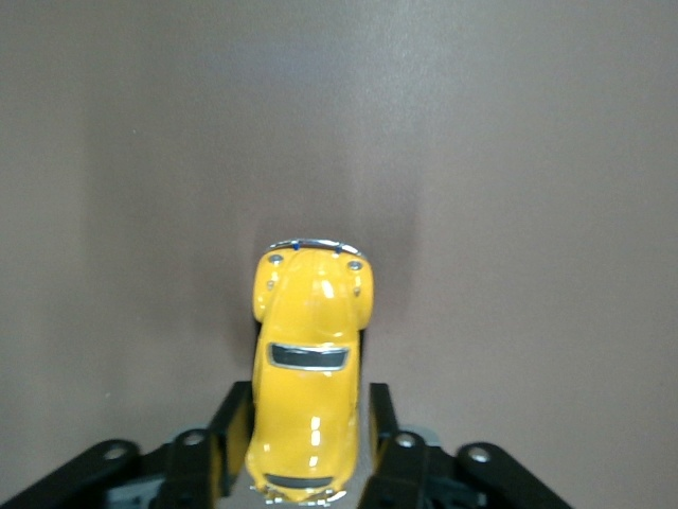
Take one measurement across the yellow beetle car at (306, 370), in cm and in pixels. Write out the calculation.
Physical size ≈ 3.7 cm
Opposite edges: (254, 368), (358, 373)
Apparent size = sqrt((358 - 254)^2 + (373 - 368)^2) = 104 px
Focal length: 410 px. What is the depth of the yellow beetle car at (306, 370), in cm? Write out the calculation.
Distance = focal length * physical size / apparent size = 410 * 3.7 / 104 = 14.6 cm
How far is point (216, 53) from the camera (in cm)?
16.7
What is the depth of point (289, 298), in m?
0.14
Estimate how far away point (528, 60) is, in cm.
17.4
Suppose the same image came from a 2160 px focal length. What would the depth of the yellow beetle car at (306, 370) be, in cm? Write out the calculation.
Distance = focal length * physical size / apparent size = 2160 * 3.7 / 104 = 76.8 cm
